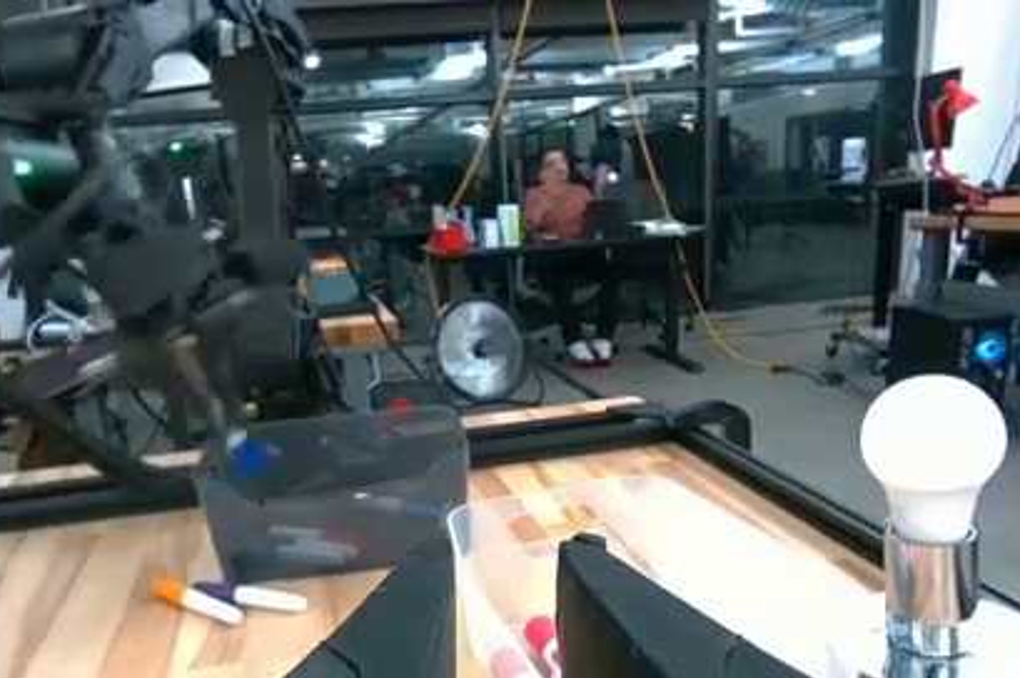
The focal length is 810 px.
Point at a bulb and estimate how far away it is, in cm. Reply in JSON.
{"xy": [931, 424], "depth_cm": 35.8}
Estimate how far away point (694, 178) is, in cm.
419.6
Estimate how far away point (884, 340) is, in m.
3.984
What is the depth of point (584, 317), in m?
4.023
